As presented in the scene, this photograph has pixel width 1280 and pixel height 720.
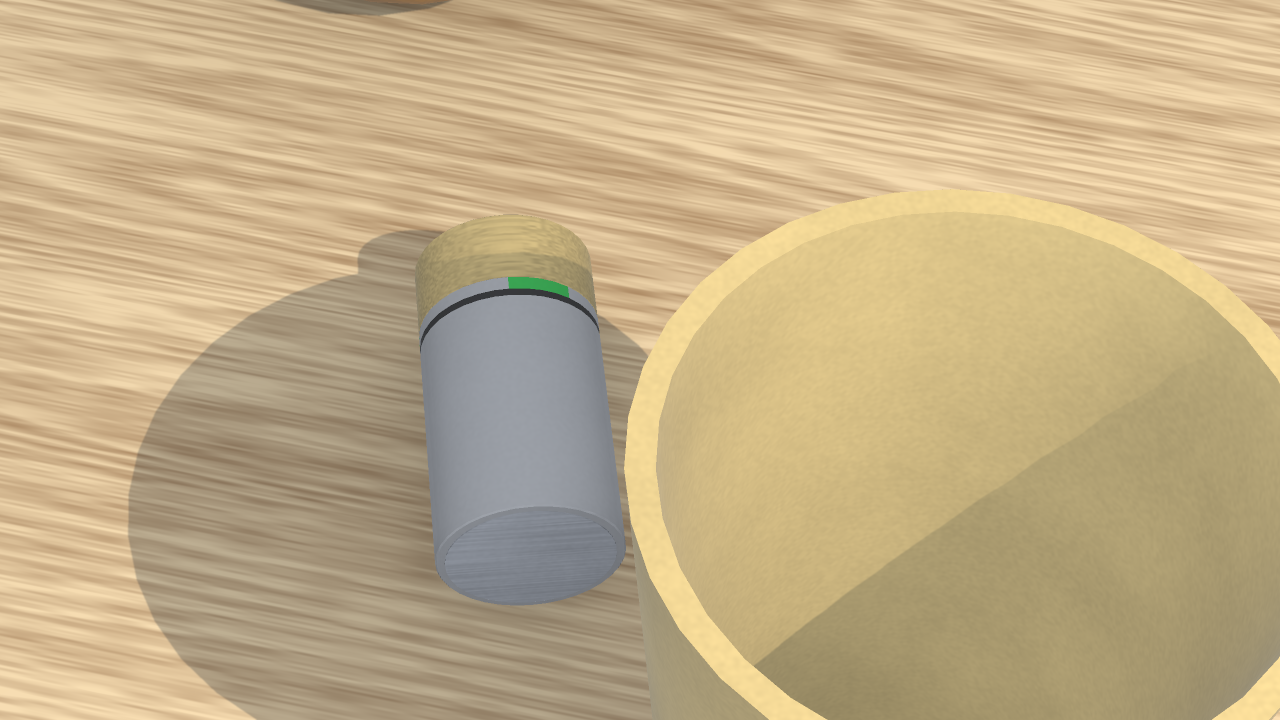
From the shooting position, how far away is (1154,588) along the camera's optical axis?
27.0cm

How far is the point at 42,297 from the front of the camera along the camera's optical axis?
1.209ft

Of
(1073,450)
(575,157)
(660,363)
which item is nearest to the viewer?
(660,363)

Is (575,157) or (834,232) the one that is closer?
(834,232)

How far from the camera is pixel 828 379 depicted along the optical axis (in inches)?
10.48

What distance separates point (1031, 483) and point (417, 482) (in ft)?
0.349

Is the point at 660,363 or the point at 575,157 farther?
the point at 575,157

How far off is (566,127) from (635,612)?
90 mm

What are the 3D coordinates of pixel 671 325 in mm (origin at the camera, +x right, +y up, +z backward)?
(3, 3, -240)

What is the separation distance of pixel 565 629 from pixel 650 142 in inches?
3.57

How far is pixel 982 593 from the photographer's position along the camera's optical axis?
0.969 ft

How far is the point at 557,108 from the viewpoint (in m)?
0.395

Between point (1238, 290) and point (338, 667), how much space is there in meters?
0.152

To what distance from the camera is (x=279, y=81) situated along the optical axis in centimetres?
39.6

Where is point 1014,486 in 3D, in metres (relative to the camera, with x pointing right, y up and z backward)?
(0.043, -0.015, -0.280)

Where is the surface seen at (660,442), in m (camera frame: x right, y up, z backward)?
(0.002, -0.008, -0.236)

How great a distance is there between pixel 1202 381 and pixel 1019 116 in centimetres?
15.4

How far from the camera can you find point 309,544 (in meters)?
0.345

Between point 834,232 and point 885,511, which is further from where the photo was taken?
point 885,511

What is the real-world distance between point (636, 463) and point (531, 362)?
10.4 centimetres

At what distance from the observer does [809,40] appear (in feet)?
1.334

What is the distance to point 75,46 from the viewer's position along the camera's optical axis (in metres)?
0.399

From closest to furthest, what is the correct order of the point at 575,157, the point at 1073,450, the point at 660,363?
1. the point at 660,363
2. the point at 1073,450
3. the point at 575,157
